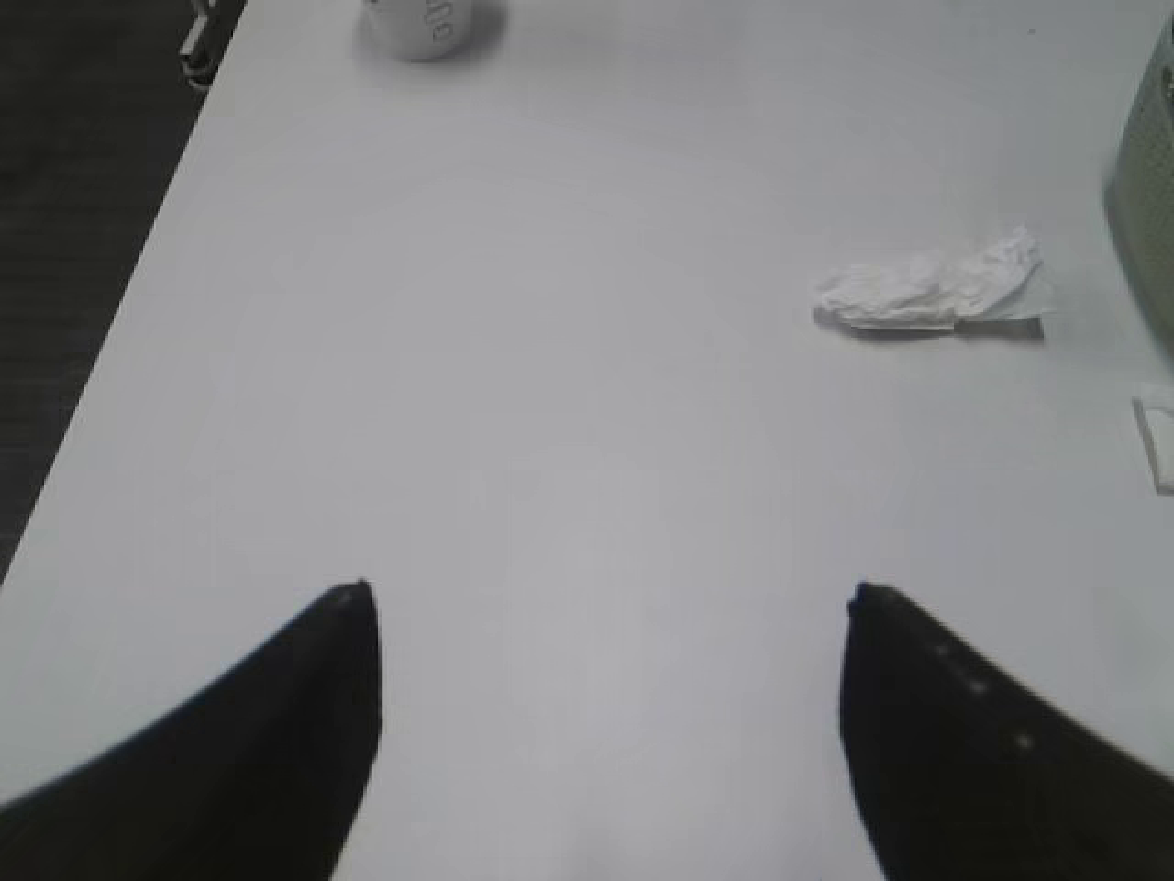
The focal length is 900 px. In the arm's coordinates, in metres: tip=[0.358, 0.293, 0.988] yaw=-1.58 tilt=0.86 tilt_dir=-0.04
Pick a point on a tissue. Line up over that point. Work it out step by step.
Tissue: at (930, 289)
Spot straight below the gripper: (574, 821)
Offset right in the image ≈ 0.156 m
Offset up in the image ≈ 0.221 m
Image right, in the arm's axes = (cos(yaw), sin(yaw)) = (cos(-1.58), sin(-1.58)) = (-0.009, -1.000)
Image up, in the arm's axes = (-sin(yaw), cos(yaw)) = (1.000, -0.009)
Move = offset right * image right + offset up * image up = 0.156 * (-0.009, -1.000) + 0.221 * (1.000, -0.009) = (0.220, -0.158) m
Target = tip + move = (0.358, 0.293) + (0.220, -0.158) = (0.578, 0.135) m
Length of the move = sqrt(0.220^2 + (-0.158)^2) = 0.271 m
Lined up before the move (within 0.02 m)? 0.271 >= 0.02, so no
